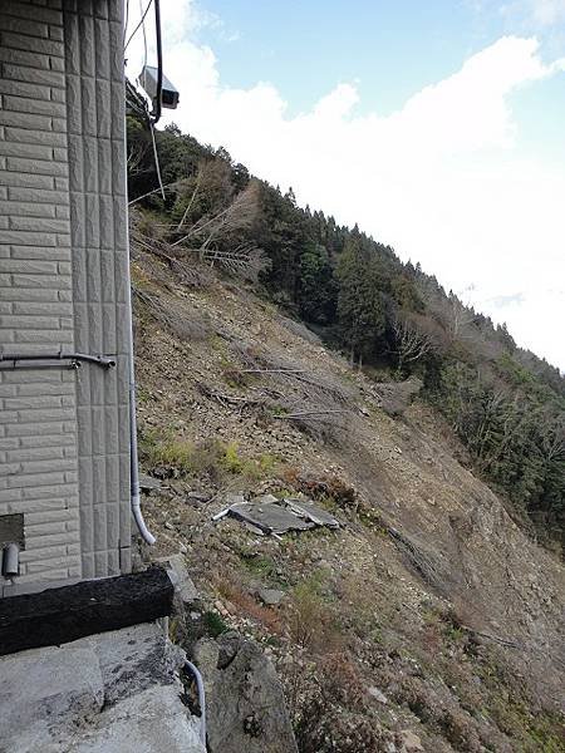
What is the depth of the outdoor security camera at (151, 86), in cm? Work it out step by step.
Edge pixels: (143, 66), (174, 109)
Actual span ~ 26.6 cm
Apparent span = sqrt((174 - 143)**2 + (109 - 66)**2) = 53 px
Focal length ~ 530 px
Depth = focal length * actual span / apparent span = 530 * 26.6 / 53 = 266.0 cm
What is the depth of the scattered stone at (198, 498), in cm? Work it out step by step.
Edge pixels: (187, 494), (209, 500)
Actual span ~ 30.3 cm
Apparent span = sqrt((209 - 187)**2 + (500 - 494)**2) = 23 px
Depth = focal length * actual span / apparent span = 530 * 30.3 / 23 = 698.2 cm
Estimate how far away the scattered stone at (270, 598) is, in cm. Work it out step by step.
Edge pixels: (257, 592), (283, 597)
Actual span ~ 26.2 cm
Apparent span = sqrt((283 - 257)**2 + (597 - 592)**2) = 26 px
Depth = focal length * actual span / apparent span = 530 * 26.2 / 26 = 534.1 cm
